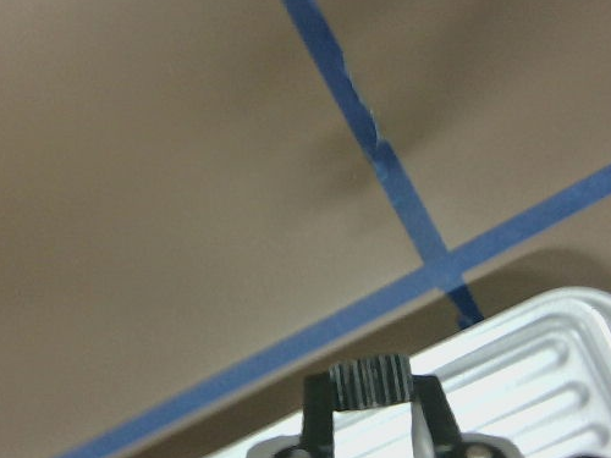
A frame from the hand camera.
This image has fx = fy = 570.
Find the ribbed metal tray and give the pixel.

(548, 379)

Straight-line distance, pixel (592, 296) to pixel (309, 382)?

Roughly 12 centimeters.

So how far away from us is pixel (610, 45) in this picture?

Roughly 19 centimeters.

